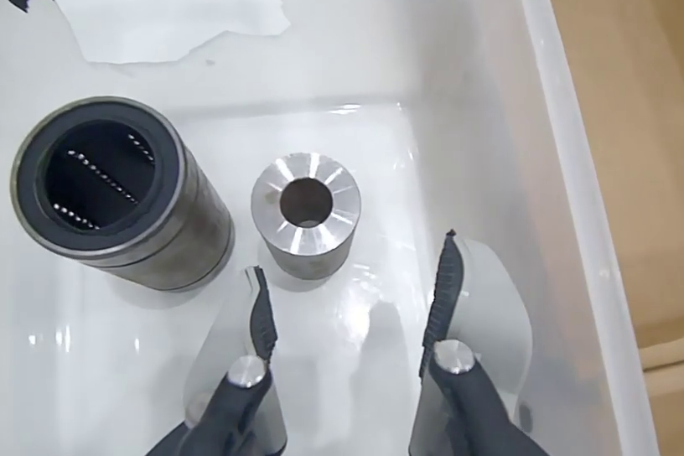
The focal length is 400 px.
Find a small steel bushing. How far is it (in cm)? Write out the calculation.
Location: (304, 211)
Edge pixels: (251, 199), (355, 229)
Apparent size = √((355 - 251)² + (229 - 199)²) = 108 px
Actual size ≈ 3.8 cm
Depth = focal length · actual size / apparent size = 400 · 3.8 / 108 = 14.1 cm
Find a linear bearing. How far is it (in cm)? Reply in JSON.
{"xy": [118, 189], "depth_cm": 15.3}
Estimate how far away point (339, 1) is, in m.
0.145
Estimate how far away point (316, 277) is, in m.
0.177
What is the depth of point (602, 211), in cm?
9.6
